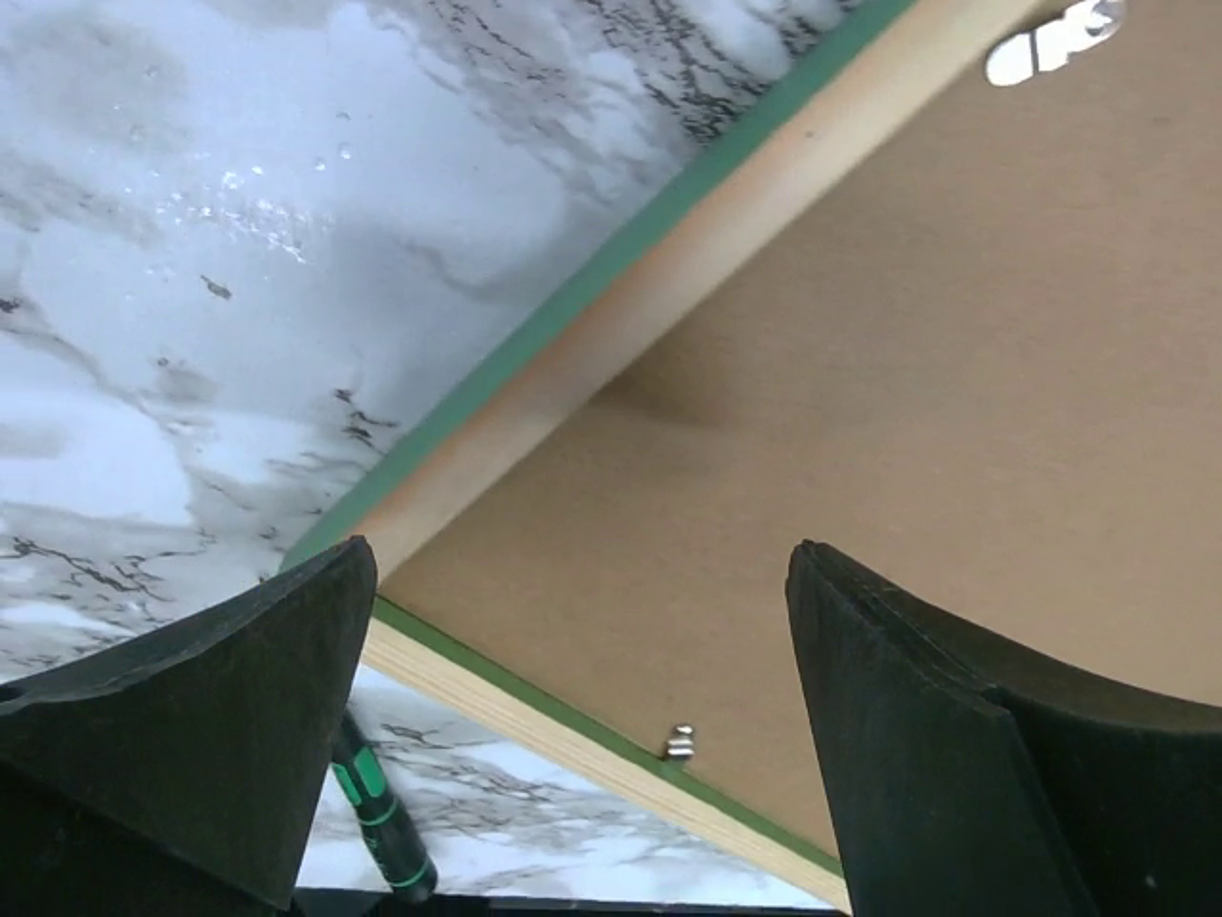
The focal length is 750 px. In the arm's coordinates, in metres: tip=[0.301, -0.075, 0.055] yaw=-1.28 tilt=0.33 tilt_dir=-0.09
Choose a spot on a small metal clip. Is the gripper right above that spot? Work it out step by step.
Small metal clip: at (1033, 52)
Going straight down, the gripper lands at: (569, 462)
Error right in the picture ≈ 0.093 m
Error up in the picture ≈ 0.087 m
Picture right, in the arm's axes = (cos(yaw), sin(yaw)) = (cos(-1.28), sin(-1.28)) = (0.287, -0.958)
Picture up, in the arm's axes = (-sin(yaw), cos(yaw)) = (0.958, 0.287)
Move = error right · picture right + error up · picture up = 0.093 · (0.287, -0.958) + 0.087 · (0.958, 0.287) = (0.110, -0.064) m
Goal = tip + move = (0.301, -0.075) + (0.110, -0.064) = (0.411, -0.139) m
Distance to move = √(0.110² + (-0.064)²) = 0.127 m
Lined up (within 0.02 m)? 0.127 ≥ 0.02, so no
